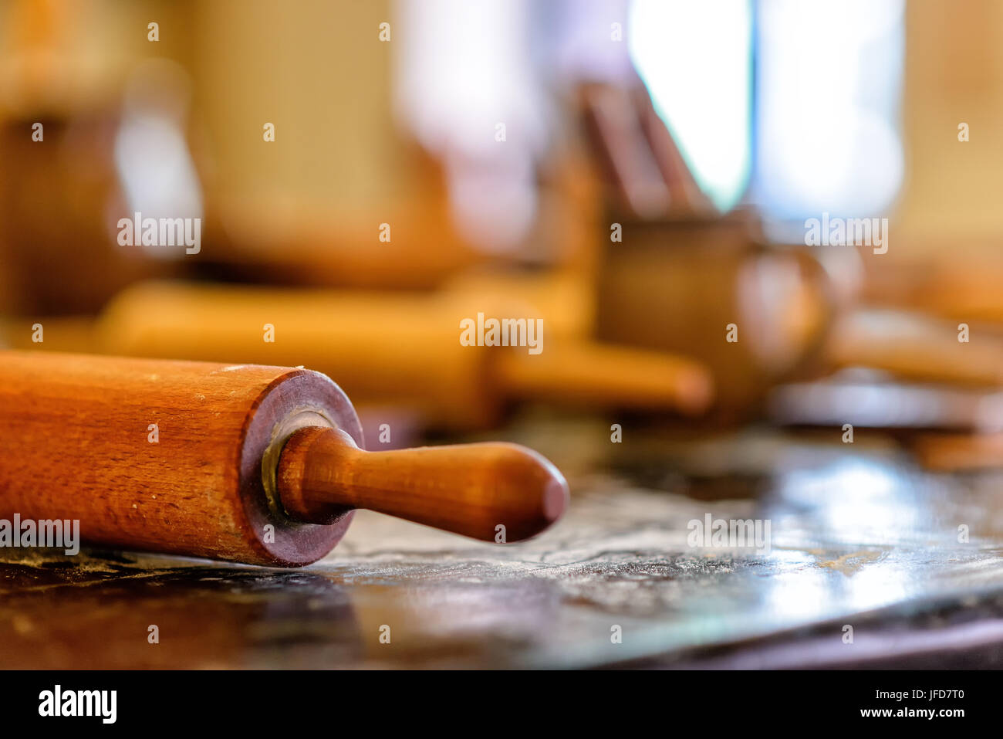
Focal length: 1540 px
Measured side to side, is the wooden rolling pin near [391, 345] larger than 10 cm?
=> No
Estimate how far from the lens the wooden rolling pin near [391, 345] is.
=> Somewhere near 70.8 cm.
